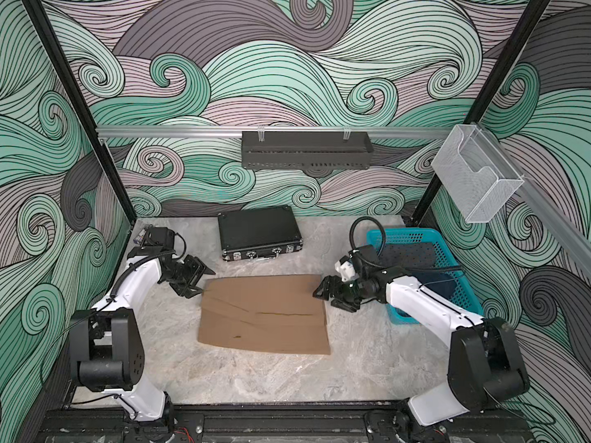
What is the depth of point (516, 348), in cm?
45.3
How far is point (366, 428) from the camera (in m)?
0.75
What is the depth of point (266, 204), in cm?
122.6
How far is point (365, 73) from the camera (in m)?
0.85
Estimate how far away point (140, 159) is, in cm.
107.2
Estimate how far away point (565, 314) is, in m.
0.67
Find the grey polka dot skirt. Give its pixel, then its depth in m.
(414, 256), 1.030 m
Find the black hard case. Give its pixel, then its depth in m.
(255, 234), 1.090 m
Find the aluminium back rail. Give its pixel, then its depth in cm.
(103, 132), 96.7 cm
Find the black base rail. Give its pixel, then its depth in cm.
(60, 423), 76.7 cm
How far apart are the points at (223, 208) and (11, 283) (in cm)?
73.2
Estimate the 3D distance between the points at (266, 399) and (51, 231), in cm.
74.1
